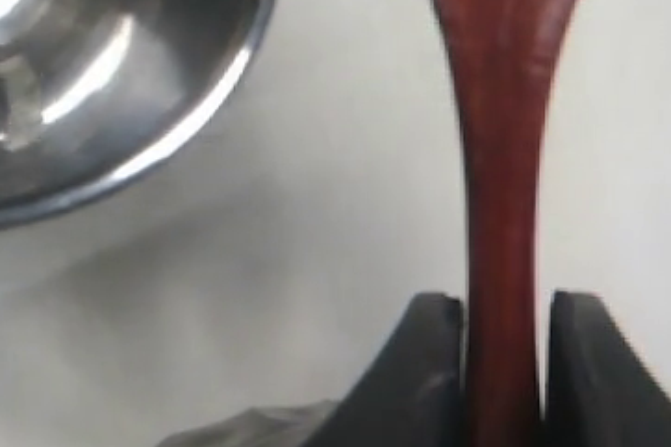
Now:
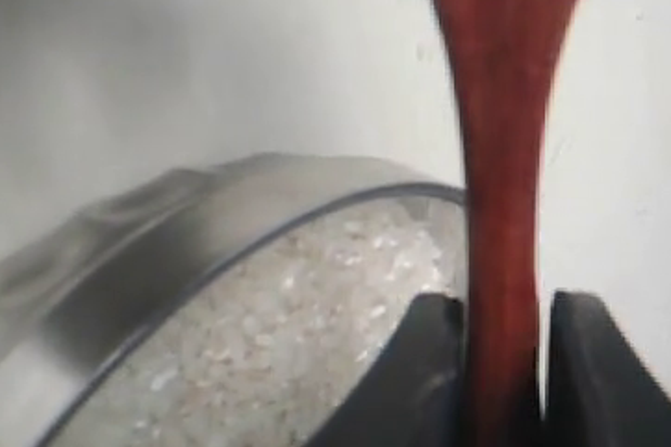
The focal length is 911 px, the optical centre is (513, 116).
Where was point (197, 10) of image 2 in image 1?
[312, 258]
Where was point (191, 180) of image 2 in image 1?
[259, 424]
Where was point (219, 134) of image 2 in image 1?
[320, 372]
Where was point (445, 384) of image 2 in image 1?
on the gripper
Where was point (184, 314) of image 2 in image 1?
out of view
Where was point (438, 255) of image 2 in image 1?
out of view
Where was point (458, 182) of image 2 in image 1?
hidden
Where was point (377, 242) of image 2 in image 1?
out of view
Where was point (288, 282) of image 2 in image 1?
out of view
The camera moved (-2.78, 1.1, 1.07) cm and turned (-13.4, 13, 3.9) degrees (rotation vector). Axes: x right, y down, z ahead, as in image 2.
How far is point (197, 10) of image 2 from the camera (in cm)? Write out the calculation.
Match in image 1: (312, 258)
Lens distortion: small
Without the rotation = (312, 258) rotated by (13.4, -13, -3.9) degrees = (86, 67)
Disparity in x = 86 - 197 = -111 px
Pixels from centre = 86 - 513 = -427 px
Depth = (focal length * move right - pixels from centre * move ahead) / disparity = (911 * (-2.78) - (-427) * 1.07) / (-111) = (-2532.58 - (-456.89)) / (-111) = -2075.69 / (-111) = 18.7 cm
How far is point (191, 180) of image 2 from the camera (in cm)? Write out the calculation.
Match in image 1: (259, 424)
Lens distortion: small
Without the rotation = (259, 424) rotated by (13.4, -13, -3.9) degrees = (54, 240)
Disparity in x = 54 - 191 = -137 px
Pixels from centre = 54 - 513 = -459 px
Depth = (focal length * move right - pixels from centre * move ahead) / disparity = (911 * (-2.78) - (-459) * 1.07) / (-137) = (-2532.58 - (-491.13)) / (-137) = -2041.45 / (-137) = 14.9 cm
